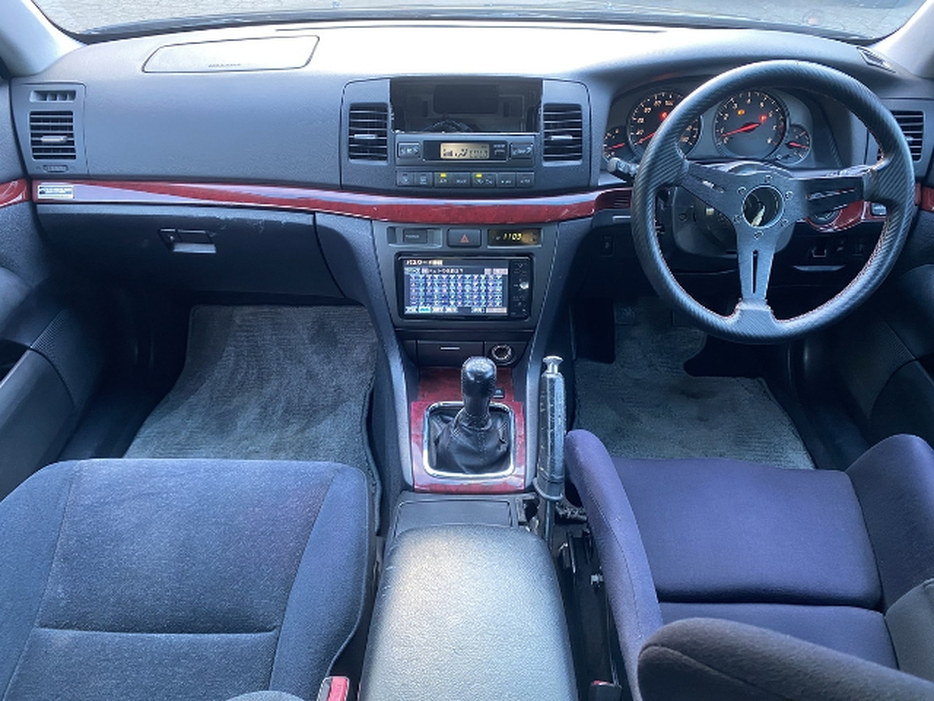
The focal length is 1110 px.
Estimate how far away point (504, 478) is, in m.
1.529
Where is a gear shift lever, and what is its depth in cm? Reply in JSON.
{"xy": [475, 427], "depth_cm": 152.2}
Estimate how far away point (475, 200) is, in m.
1.529
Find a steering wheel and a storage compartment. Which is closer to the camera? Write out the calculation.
Steering wheel: pixel (772, 202), depth ≈ 139.9 cm
Storage compartment: pixel (196, 246), depth ≈ 169.3 cm
Depths: 139.9 < 169.3
Closer to the camera: steering wheel
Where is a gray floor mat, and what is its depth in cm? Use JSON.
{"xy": [270, 389], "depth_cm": 197.4}
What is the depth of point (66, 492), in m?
1.270
